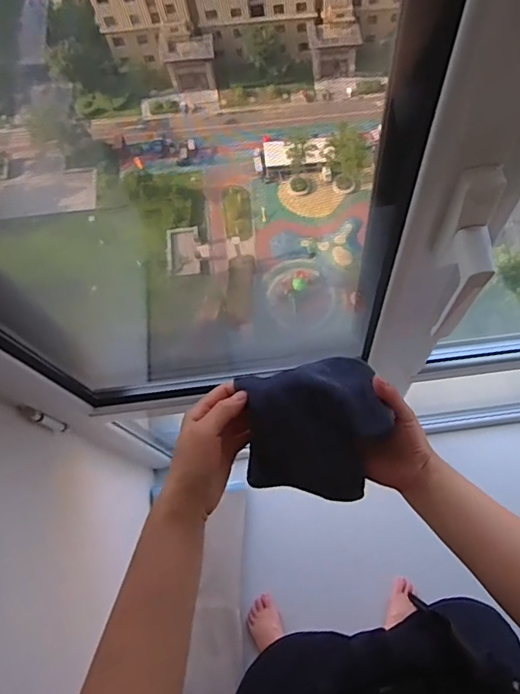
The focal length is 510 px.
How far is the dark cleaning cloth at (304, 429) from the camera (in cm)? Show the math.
Edges: (249, 427), (394, 427)
Physical size ~ 13.9 cm
Apparent size = 394 - 249 = 145 px
Depth = focal length * physical size / apparent size = 510 * 13.9 / 145 = 48.9 cm
